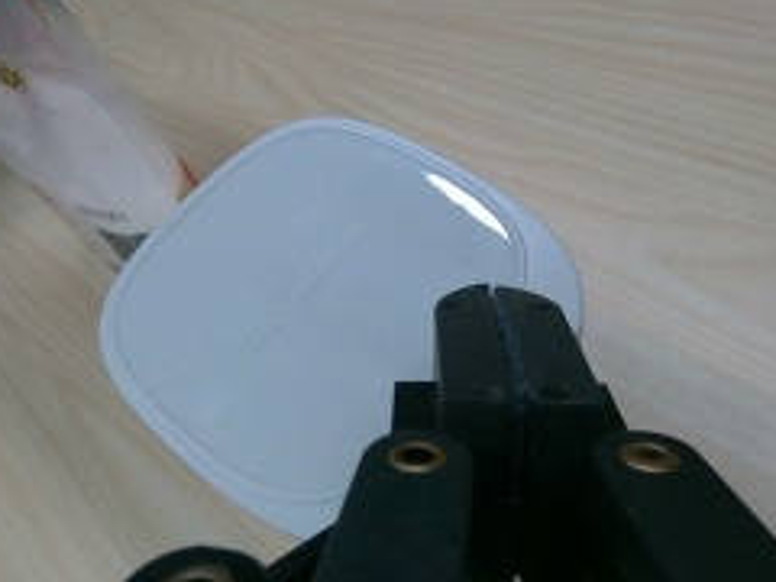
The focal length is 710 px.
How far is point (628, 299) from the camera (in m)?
0.249
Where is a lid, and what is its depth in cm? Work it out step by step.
Location: (279, 289)
Opposite edges: (161, 436), (483, 181)
Apparent size = sqrt((483 - 161)**2 + (436 - 181)**2) = 411 px
Physical size ~ 8.9 cm
Depth = focal length * physical size / apparent size = 710 * 8.9 / 411 = 15.4 cm
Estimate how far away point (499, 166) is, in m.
0.302
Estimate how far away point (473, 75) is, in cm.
34.0
